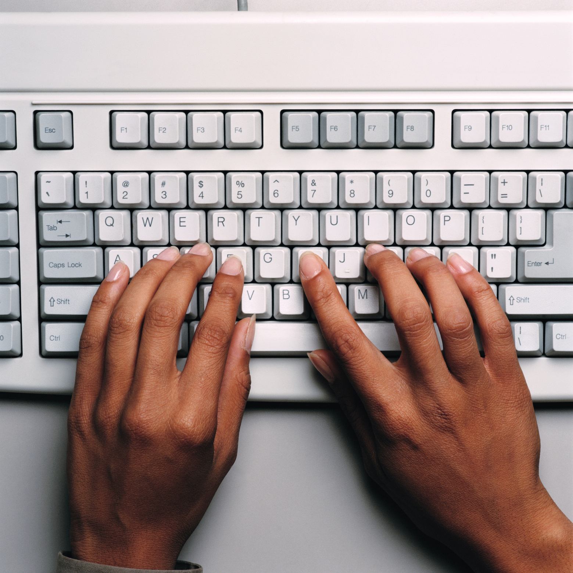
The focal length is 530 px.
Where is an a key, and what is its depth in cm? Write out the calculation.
Location: (71, 265)
Edge pixels: (39, 265), (103, 265)
Apparent size = 103 − 39 = 64 px
Actual size ≈ 3.2 cm
Distance from the camera = focal length × actual size ÷ apparent size = 530 × 3.2 ÷ 64 = 26.5 cm
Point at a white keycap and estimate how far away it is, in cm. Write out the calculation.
Location: (498, 263)
Edge pixels: (481, 248), (514, 279)
Apparent size = √((514 − 481)² + (279 − 248)²) = 45 px
Actual size ≈ 2.3 cm
Distance from the camera = focal length × actual size ÷ apparent size = 530 × 2.3 ÷ 45 = 27.1 cm
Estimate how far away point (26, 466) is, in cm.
28.6
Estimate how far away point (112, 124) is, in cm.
26.2
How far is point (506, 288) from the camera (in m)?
0.267
